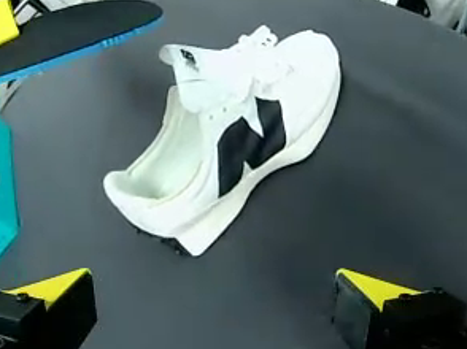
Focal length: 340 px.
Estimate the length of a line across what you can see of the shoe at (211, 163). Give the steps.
True span ≈ 24.0 cm
Edge pixels: (177, 241), (269, 32)
Apparent span = √((269 - 177)² + (241 - 32)²) = 228 px
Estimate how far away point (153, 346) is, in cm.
31.0
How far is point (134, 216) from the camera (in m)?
0.297
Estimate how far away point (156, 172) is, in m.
0.340
